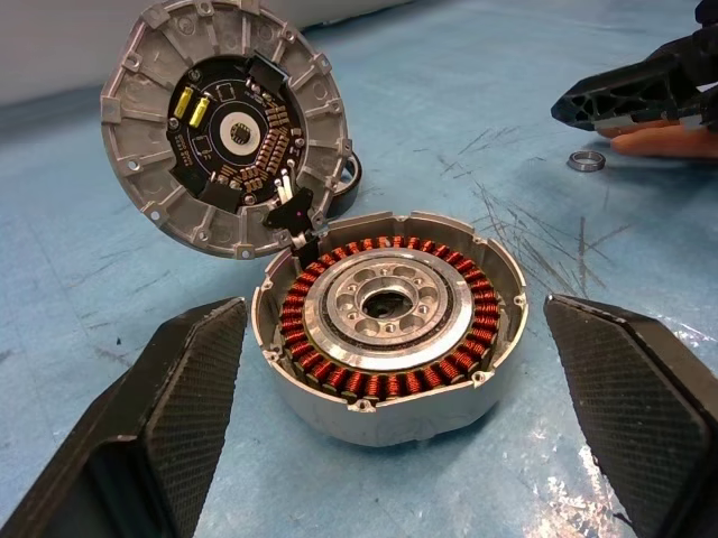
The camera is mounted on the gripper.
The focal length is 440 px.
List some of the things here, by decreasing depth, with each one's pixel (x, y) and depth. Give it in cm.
1. small metal ring: [597, 159]; 27.0 cm
2. small metal ring: [346, 194]; 24.5 cm
3. round metal motor cover: [374, 308]; 16.9 cm
4. round metal motor cover: [168, 39]; 14.5 cm

